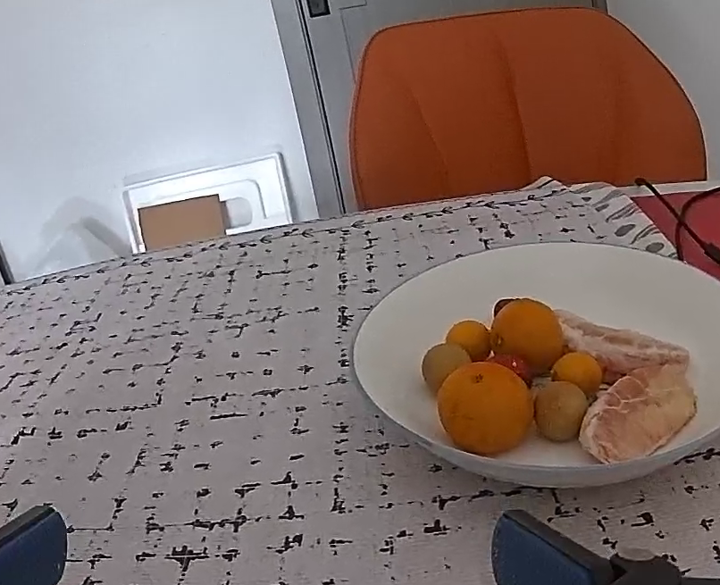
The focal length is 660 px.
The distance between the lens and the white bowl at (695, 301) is 31.4 cm.
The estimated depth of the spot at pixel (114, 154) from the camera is 170.3 cm.
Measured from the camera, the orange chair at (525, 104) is 80.0 cm away.
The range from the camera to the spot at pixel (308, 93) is 163.6 cm.
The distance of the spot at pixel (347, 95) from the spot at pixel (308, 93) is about 9.9 cm.
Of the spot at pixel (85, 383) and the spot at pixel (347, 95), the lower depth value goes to the spot at pixel (85, 383).
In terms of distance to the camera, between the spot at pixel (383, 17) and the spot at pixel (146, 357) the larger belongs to the spot at pixel (383, 17).
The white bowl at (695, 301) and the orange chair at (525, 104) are 54.2 cm apart.
